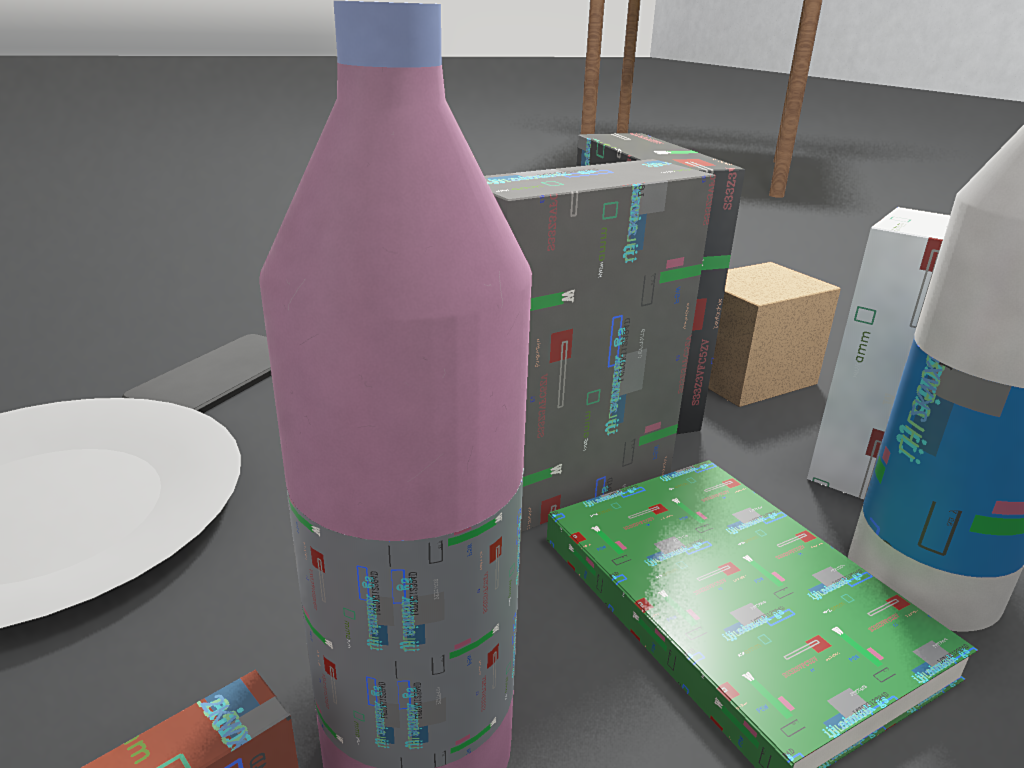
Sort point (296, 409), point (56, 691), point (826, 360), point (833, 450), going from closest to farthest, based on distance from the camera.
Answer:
point (296, 409) < point (56, 691) < point (833, 450) < point (826, 360)

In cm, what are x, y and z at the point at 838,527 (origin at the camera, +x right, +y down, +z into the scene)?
(22.3, 9.8, 50.7)

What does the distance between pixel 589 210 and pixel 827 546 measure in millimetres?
250

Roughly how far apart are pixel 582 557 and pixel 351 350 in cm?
27.7

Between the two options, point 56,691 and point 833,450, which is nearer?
point 56,691

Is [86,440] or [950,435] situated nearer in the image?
[950,435]

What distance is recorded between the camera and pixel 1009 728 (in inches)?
14.43

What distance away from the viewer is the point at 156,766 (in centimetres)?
24.7

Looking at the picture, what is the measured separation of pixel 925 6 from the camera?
11.780ft

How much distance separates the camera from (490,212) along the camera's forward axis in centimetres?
22.5

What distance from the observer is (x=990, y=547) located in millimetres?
396

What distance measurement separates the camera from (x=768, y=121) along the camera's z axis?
2406mm

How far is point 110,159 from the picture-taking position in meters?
1.54

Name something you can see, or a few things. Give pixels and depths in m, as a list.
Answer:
- book (758, 616): 0.399 m
- phone (210, 376): 0.661 m

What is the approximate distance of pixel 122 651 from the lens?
39.3cm

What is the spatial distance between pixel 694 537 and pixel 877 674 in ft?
0.41

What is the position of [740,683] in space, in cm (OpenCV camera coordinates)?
(11.1, 14.5, 35.9)

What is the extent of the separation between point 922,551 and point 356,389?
34.9 cm
